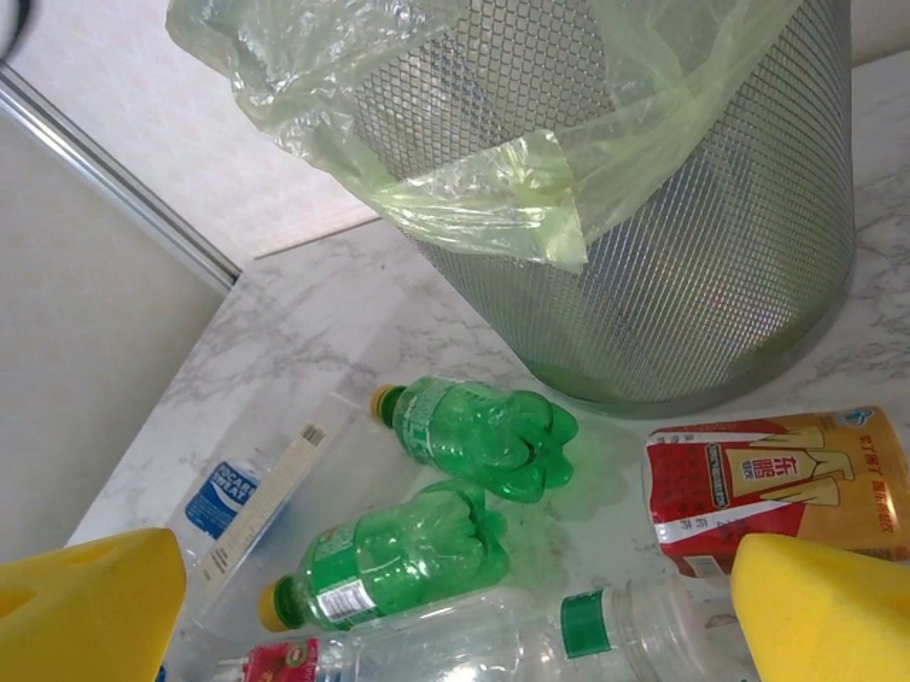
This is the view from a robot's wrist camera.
Which direction, left or right in the image, do you nudge the yellow cap at 377,404 to move it nearer the red-and-yellow labelled bottle at 775,483? Answer in JSON. Answer: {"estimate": "right"}
In the camera's image, would moving the red-and-yellow labelled bottle at 775,483 straight to the left head it toward the yellow cap at 377,404? Answer in JSON. Answer: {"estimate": "yes"}
